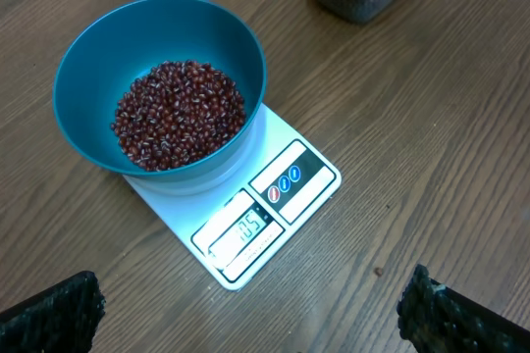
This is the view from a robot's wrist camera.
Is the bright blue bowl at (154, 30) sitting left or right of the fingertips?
Left, I think.
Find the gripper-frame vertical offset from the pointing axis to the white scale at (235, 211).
The gripper should go 8.4 cm down.
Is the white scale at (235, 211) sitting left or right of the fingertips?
Left, I think.
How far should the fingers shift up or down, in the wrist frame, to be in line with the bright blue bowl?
Offset is 6.5 cm up.
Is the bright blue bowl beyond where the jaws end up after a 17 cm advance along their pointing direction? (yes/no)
yes
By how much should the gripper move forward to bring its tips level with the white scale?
About 17.8 cm.
